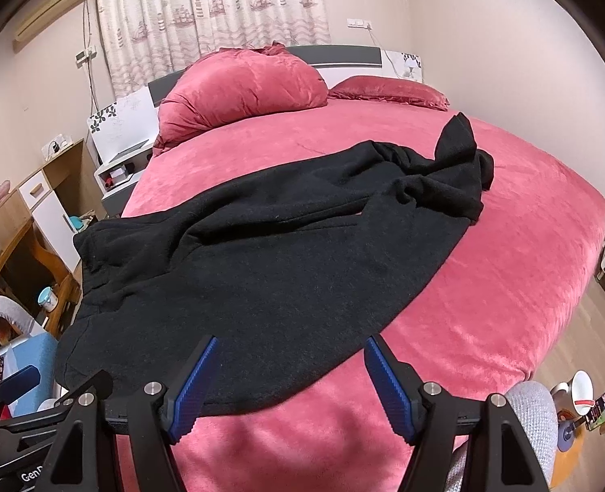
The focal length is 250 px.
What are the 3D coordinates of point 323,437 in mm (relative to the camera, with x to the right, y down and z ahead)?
(19, 153, 155)

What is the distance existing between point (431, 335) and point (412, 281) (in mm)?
61

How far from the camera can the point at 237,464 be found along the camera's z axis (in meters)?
0.138

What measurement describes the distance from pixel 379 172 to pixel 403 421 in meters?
0.429

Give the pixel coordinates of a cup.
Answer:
(581, 392)

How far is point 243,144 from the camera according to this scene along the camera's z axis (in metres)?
0.693

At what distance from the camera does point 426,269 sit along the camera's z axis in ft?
0.862

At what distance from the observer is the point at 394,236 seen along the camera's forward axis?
0.952 ft

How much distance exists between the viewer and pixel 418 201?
0.329 m

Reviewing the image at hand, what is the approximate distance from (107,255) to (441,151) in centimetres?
57.7

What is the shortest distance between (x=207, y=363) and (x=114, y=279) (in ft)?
0.992

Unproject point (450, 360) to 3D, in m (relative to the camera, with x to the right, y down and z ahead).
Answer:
(0.146, 0.107, 0.191)

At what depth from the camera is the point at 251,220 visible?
305 mm

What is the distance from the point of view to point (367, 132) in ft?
2.183

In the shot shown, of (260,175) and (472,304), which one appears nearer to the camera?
(472,304)

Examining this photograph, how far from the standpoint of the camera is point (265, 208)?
1.024ft

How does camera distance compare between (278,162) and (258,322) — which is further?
(278,162)

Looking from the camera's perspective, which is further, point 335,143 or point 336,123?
point 336,123
